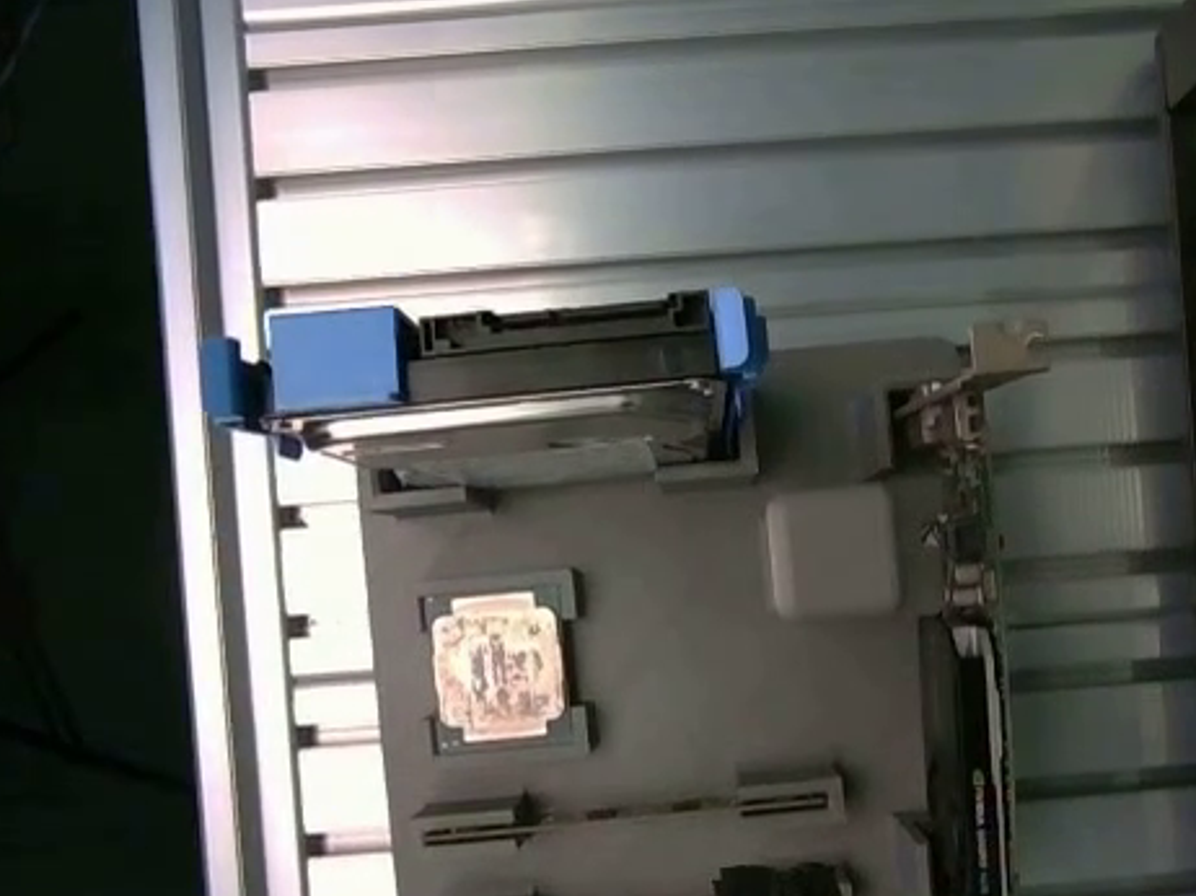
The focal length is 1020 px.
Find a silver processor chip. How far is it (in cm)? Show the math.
Pixel: (498, 653)
Opposite edges: (492, 597), (505, 739)
Apparent size = sqrt((505 - 492)^2 + (739 - 597)^2) = 143 px
True size: about 4.9 cm
Depth = focal length * true size / apparent size = 1020 * 4.9 / 143 = 35.0 cm
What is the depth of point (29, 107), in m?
1.21
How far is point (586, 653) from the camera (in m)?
0.36
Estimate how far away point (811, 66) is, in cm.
36.8
